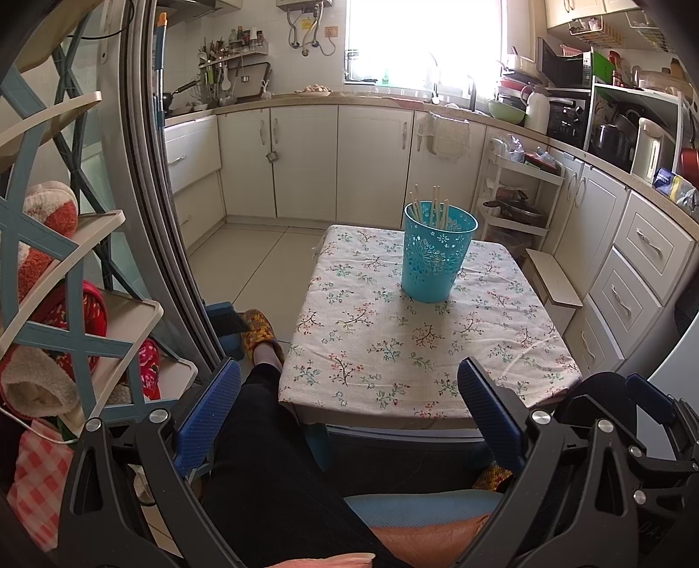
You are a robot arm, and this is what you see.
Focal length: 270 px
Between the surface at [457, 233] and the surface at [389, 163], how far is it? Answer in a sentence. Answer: Measured in 3D, the distance from the surface at [389, 163] to the surface at [457, 233] is 101.2 cm.
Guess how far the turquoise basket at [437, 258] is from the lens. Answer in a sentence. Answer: The distance between the lens and the turquoise basket at [437, 258] is 42.9 cm.
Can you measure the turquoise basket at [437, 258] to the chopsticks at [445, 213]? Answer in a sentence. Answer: Measured in 3D, the distance from the turquoise basket at [437, 258] to the chopsticks at [445, 213] is 11.1 cm.
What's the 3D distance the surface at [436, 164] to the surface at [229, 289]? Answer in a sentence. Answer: The distance of the surface at [436, 164] from the surface at [229, 289] is about 118.3 cm.
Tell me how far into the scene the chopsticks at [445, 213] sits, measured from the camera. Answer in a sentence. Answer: The z-distance from the camera to the chopsticks at [445, 213] is 47.9 cm.
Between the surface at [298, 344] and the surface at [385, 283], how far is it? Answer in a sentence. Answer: The surface at [385, 283] and the surface at [298, 344] are 22.6 cm apart.
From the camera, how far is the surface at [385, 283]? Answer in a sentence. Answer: Relative to the camera, the surface at [385, 283] sits at a depth of 53.9 cm.
